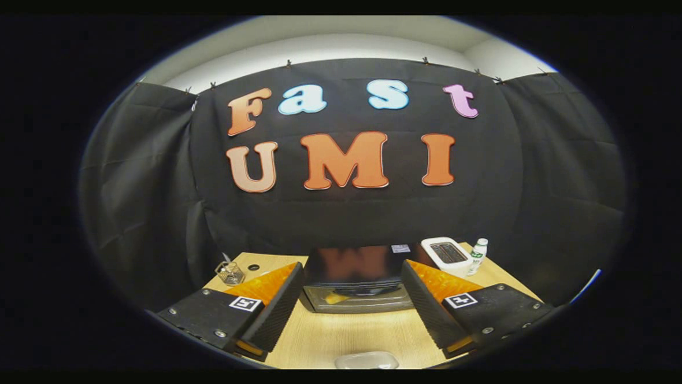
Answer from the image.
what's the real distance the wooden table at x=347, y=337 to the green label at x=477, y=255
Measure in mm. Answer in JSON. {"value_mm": 531}
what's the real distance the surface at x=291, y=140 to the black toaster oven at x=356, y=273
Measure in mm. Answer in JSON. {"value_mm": 708}
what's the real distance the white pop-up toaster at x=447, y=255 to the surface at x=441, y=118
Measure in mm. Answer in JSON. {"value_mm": 701}
